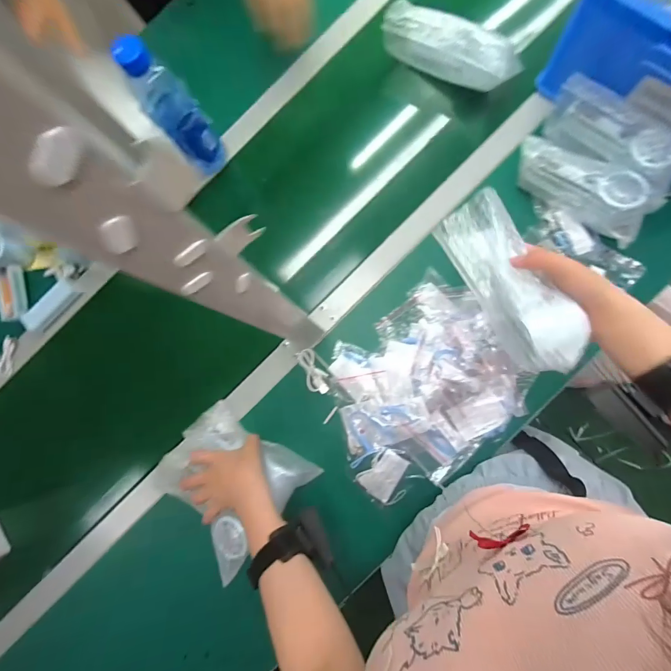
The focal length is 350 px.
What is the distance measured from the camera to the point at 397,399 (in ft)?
1.622

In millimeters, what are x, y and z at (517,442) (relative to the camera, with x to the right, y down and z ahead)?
(271, 159, 523)

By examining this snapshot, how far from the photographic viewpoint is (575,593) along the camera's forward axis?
0.168m

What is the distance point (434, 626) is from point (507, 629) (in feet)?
0.141

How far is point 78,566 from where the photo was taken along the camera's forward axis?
0.561 metres

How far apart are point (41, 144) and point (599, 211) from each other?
58.6cm

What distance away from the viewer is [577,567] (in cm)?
18.0

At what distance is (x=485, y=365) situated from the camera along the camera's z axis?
481mm

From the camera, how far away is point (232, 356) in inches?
51.20

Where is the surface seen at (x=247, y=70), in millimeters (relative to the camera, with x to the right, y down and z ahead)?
(-154, -462, 612)

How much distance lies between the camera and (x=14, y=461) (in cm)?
91.4

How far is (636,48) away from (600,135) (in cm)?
9.6

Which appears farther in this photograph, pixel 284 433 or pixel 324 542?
pixel 284 433

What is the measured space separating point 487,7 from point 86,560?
1.313m

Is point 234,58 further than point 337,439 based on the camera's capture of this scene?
Yes

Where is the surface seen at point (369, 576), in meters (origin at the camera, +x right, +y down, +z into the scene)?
(0.047, 0.340, 0.495)

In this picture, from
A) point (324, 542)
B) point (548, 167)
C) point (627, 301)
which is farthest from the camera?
point (548, 167)

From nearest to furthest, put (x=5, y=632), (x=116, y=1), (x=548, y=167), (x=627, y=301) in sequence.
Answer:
(x=627, y=301) → (x=548, y=167) → (x=5, y=632) → (x=116, y=1)

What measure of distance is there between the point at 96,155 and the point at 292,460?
47.5 centimetres

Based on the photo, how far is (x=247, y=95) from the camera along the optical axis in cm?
62.8

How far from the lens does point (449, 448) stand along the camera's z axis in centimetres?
50.2

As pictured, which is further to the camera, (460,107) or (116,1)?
(116,1)

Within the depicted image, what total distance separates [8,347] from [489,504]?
2.613 feet
